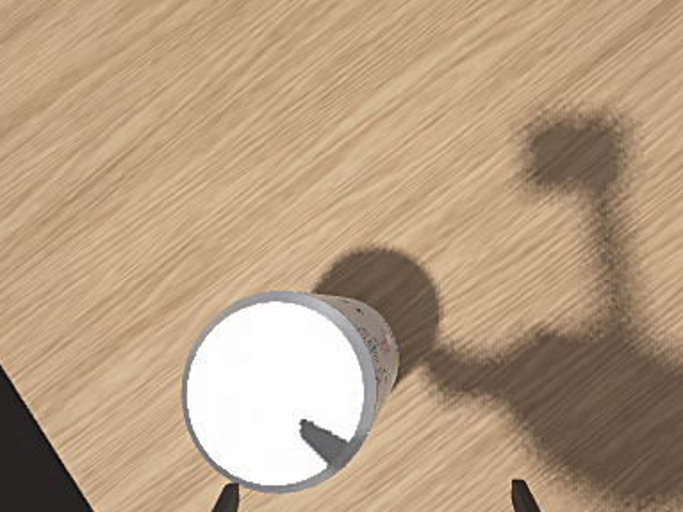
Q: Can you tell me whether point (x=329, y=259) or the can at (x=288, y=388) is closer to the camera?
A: can at (x=288, y=388)
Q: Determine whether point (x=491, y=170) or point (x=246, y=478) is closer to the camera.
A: point (x=246, y=478)
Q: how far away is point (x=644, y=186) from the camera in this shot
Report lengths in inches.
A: 11.2
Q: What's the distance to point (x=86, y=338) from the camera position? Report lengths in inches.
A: 12.9
